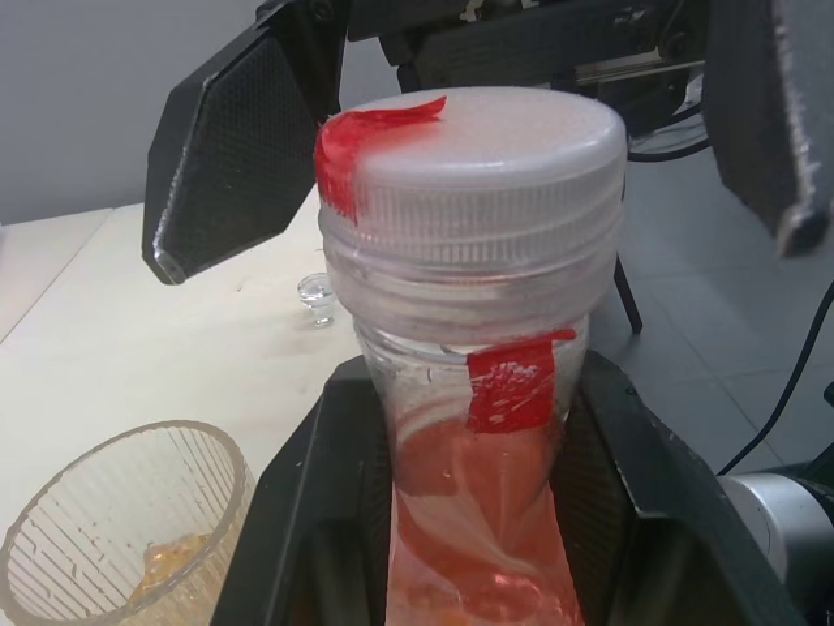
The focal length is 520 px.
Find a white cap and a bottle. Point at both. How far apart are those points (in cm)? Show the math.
White cap: pixel (476, 235), depth ≈ 5.2 cm
Bottle: pixel (450, 303), depth ≈ 5.5 cm
Gap across the image ≈ 0.7 cm
Depth gap = 5.5 − 5.2 = 0.3 cm
Distance = √(gap across the image² + depth gap²) = √(0.7² + 0.3²) = 0.8 cm
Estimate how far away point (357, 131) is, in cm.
5.9
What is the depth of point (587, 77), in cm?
10.4
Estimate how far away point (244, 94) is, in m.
0.08
